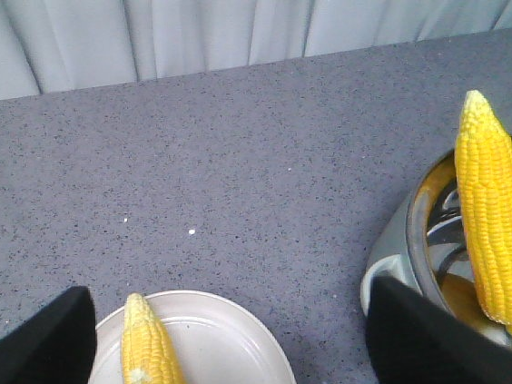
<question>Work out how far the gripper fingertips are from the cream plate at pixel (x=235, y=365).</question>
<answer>281 millimetres</answer>
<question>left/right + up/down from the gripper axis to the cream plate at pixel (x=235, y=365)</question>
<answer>right by 8 millimetres / down by 198 millimetres</answer>
